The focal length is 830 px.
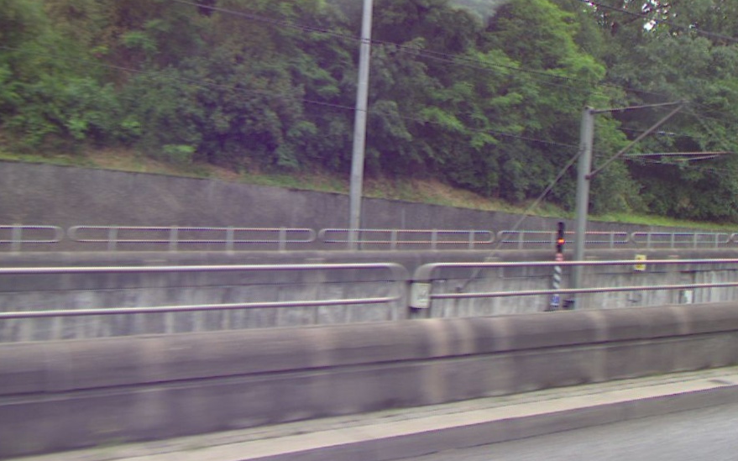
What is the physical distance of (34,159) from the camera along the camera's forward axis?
20.8 m

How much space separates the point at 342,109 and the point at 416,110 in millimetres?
2659

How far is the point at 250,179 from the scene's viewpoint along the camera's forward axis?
81.8 ft

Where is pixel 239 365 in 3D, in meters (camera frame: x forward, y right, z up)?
(5.21, -0.83, -0.82)

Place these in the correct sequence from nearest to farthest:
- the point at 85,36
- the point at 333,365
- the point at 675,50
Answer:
the point at 333,365 < the point at 85,36 < the point at 675,50

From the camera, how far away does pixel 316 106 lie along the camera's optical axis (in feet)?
100

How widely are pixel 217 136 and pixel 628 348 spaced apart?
21.2m

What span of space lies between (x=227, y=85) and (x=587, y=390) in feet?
67.8

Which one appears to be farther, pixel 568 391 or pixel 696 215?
pixel 696 215

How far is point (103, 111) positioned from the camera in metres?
23.8

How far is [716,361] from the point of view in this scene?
27.5 feet

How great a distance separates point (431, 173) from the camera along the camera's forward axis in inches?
1287

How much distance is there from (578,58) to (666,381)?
29.6 metres

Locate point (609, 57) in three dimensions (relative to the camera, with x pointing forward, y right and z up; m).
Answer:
(50.15, 13.96, 9.80)

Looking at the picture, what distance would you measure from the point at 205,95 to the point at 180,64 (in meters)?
1.22

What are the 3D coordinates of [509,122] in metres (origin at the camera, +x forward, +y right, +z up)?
(32.79, 5.35, 4.04)

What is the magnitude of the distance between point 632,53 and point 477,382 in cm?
4784

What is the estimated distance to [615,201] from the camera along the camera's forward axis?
4045 centimetres

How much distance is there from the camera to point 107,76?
2559 cm

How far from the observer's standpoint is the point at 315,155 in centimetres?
2932

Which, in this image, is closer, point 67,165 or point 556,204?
point 67,165

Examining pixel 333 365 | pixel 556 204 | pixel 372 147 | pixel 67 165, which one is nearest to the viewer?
pixel 333 365

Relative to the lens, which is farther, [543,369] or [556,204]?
[556,204]
